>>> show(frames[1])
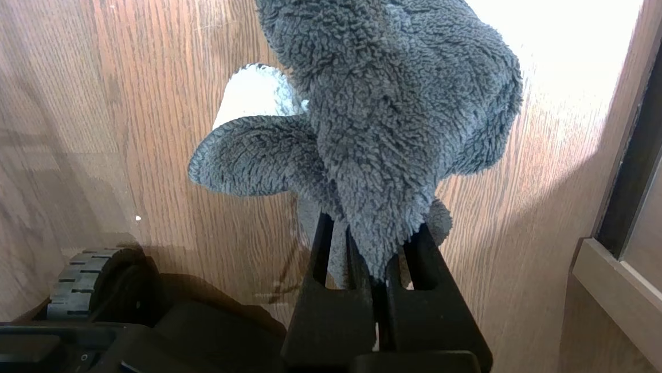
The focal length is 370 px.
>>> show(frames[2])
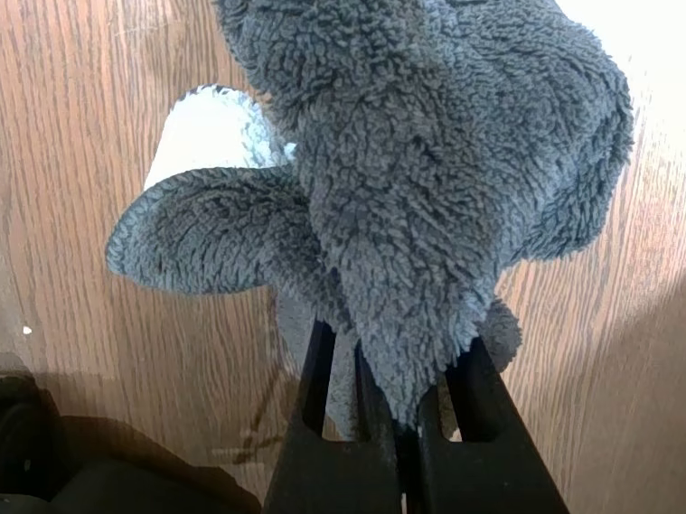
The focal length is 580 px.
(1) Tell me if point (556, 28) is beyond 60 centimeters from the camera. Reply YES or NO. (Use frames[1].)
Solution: NO
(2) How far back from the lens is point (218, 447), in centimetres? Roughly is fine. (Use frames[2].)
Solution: 54 centimeters
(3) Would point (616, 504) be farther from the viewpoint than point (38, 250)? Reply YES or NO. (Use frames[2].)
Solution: YES
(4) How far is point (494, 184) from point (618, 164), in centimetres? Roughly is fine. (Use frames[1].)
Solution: 15 centimeters
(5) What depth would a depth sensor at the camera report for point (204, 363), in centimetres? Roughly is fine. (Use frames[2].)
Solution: 51 centimeters
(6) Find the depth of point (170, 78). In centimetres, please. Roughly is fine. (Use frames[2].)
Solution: 42 centimeters
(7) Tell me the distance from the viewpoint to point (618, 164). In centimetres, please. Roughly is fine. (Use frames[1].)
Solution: 45 centimeters
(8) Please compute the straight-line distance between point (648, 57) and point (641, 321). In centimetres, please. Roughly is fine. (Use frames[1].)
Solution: 29 centimeters
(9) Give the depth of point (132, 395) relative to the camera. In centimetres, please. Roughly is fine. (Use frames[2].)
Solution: 52 centimeters
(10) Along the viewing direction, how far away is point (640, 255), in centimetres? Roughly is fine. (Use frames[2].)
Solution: 47 centimeters
